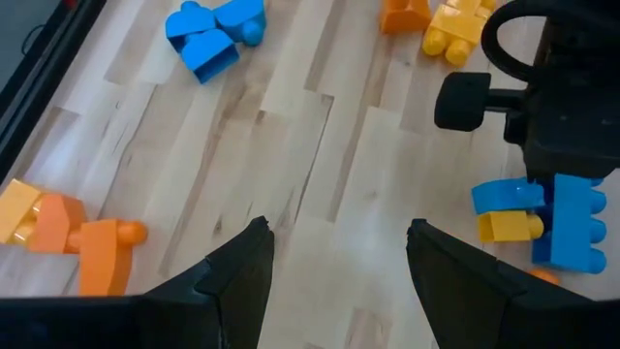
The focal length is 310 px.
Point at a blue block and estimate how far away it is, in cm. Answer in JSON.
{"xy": [237, 17], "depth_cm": 40.0}
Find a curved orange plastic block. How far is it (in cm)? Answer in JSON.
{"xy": [61, 218], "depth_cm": 33.8}
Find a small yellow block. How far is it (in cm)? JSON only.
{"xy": [505, 226], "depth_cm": 32.3}
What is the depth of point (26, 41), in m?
0.406
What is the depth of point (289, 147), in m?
0.385
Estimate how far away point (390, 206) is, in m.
0.363
